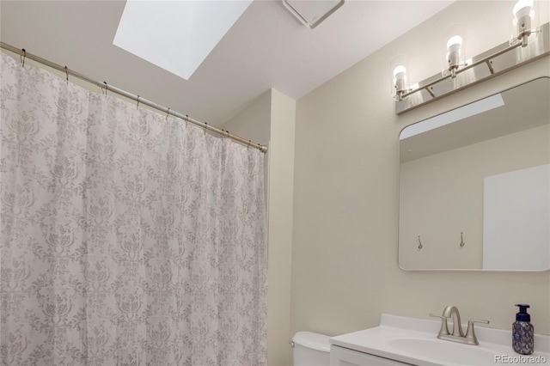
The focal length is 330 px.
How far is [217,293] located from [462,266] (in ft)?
4.21

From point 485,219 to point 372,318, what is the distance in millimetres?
803

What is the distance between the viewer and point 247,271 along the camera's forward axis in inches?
82.4

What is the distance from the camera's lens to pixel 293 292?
7.68ft

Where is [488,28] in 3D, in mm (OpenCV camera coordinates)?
(1034, -747, 1583)

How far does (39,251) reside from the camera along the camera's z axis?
1.29 metres

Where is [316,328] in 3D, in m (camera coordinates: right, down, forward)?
(0.27, 0.96, 2.14)

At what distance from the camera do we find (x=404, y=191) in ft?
5.88

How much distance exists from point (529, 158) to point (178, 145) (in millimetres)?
1654

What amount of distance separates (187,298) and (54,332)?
0.61 metres

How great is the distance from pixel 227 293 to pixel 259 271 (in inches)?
10.8

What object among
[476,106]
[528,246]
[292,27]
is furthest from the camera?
[292,27]

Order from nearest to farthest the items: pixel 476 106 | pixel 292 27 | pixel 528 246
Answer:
pixel 528 246
pixel 476 106
pixel 292 27

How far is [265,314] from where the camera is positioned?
2.13 metres

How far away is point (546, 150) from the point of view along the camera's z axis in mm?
1357

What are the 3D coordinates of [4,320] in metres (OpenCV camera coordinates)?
(-0.98, 0.50, 1.19)

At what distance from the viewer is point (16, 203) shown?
4.08 feet

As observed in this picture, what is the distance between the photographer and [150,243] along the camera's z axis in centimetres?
162

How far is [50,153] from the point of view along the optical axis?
1325mm

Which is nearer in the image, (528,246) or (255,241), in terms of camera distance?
(528,246)

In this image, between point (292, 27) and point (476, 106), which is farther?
point (292, 27)

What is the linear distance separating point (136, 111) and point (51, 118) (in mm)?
383
